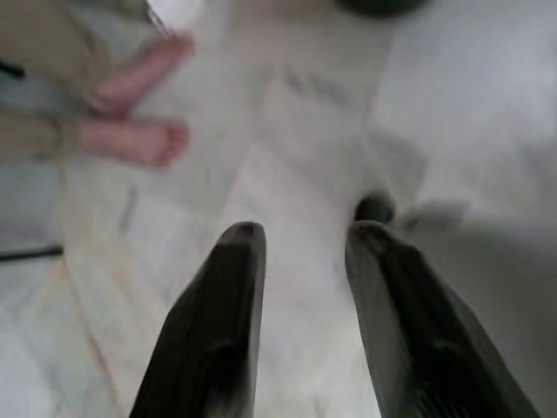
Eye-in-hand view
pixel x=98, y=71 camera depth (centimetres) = 61.6
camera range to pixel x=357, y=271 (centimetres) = 9.0
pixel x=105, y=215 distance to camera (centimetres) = 78.4
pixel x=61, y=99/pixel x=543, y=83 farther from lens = pixel x=61, y=99
